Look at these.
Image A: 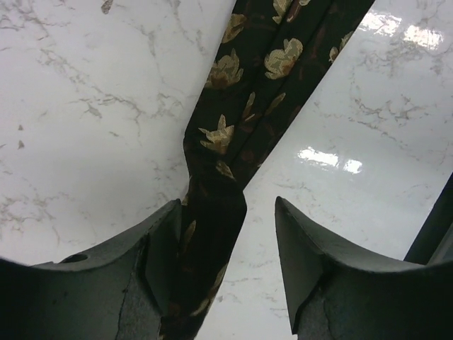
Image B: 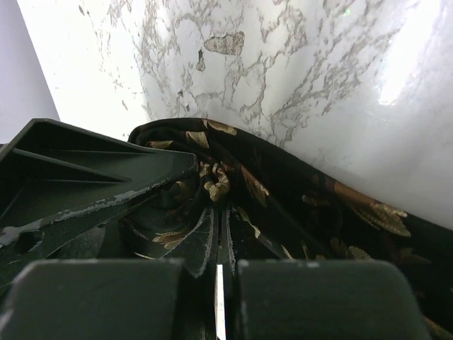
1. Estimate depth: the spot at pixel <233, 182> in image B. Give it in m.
Approximately 0.135 m.
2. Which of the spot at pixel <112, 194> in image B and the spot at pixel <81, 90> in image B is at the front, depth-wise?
The spot at pixel <112, 194> in image B.
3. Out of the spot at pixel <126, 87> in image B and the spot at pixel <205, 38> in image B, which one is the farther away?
The spot at pixel <126, 87> in image B.
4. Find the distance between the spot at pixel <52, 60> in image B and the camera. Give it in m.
Approximately 0.395 m.
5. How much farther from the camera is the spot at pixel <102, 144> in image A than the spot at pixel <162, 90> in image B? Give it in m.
0.037 m.
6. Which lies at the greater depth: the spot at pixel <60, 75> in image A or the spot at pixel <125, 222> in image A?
The spot at pixel <125, 222> in image A.
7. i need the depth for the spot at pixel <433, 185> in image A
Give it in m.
Approximately 0.217 m.
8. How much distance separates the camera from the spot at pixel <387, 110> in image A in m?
Approximately 0.202 m.
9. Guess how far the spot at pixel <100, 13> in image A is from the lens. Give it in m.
Approximately 0.189 m.
